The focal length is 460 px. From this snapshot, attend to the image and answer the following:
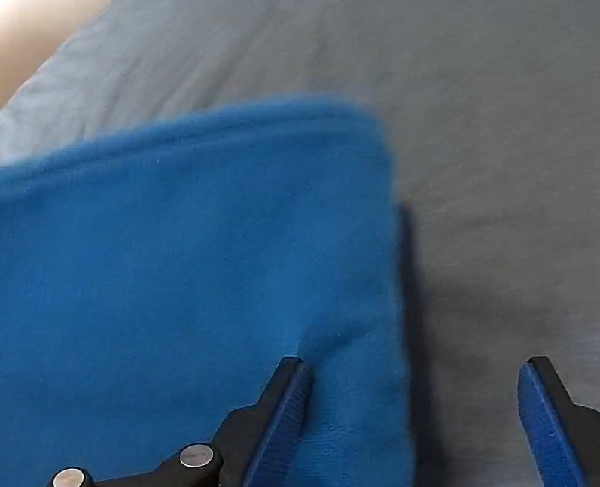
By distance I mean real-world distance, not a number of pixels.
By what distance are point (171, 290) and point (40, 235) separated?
0.06 metres

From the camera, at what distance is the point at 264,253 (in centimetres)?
14.6

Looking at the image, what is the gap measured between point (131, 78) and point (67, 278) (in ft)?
1.32

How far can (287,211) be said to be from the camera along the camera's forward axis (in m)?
0.15

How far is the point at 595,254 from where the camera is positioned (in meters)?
0.22

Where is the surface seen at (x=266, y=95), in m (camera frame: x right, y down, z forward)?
(-0.032, -0.123, 0.381)

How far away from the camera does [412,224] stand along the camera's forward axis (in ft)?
0.86

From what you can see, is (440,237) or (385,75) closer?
(440,237)

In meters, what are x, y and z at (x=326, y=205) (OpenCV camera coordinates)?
(0.008, -0.012, 0.149)

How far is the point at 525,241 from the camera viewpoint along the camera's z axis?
0.772ft

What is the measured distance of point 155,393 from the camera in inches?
5.25

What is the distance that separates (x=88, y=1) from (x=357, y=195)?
7.948 ft

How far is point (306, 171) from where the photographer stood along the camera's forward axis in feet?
0.51

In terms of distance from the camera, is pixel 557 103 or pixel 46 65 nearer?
pixel 557 103

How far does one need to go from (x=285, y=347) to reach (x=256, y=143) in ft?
0.23

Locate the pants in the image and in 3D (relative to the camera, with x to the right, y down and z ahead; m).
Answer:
[134,310], at (-0.055, 0.021, 0.145)

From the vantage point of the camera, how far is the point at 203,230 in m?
0.15

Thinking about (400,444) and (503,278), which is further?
(503,278)
